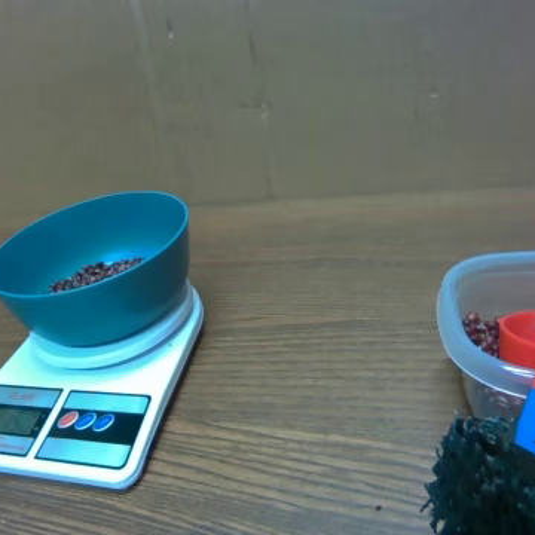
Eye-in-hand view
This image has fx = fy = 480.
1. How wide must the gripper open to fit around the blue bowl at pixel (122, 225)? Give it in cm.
13.8 cm
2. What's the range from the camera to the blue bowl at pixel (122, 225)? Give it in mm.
467 mm
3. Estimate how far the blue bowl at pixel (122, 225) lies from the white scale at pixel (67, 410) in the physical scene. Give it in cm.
18.9 cm
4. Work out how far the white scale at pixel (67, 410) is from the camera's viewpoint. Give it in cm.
34.4 cm
